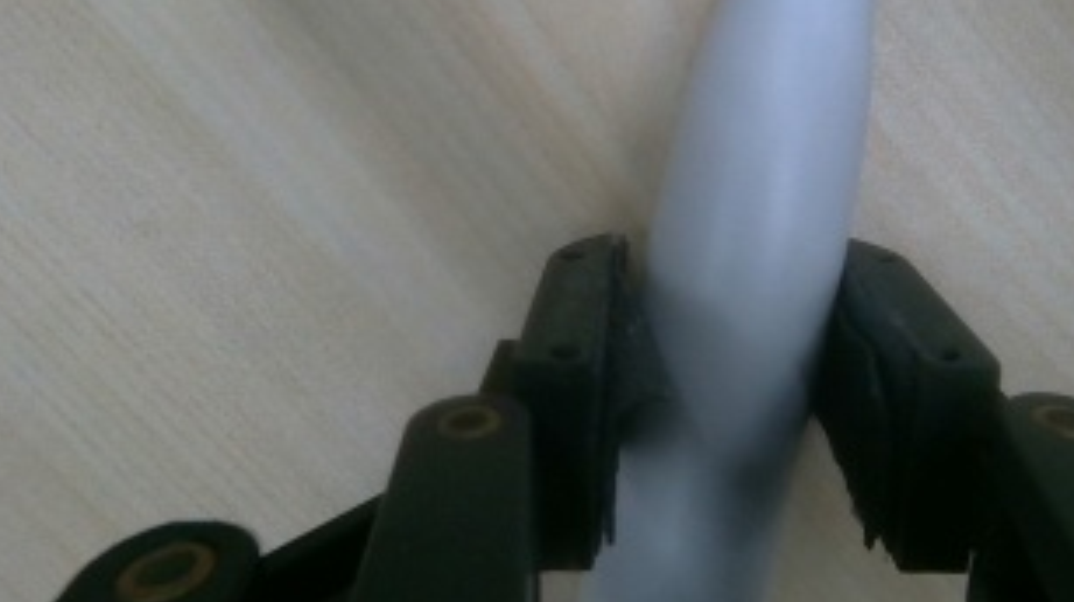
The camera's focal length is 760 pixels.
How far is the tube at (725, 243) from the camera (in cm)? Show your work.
Actual span: about 2.2 cm
Edges: (651, 229), (840, 266)
Span in pixels = sqrt((840 - 651)^2 + (266 - 229)^2) = 193 px
Depth = focal length * actual span / span in pixels = 760 * 2.2 / 193 = 8.7 cm
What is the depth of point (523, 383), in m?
0.070
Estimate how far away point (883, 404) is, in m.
0.076
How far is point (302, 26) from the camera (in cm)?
10.9
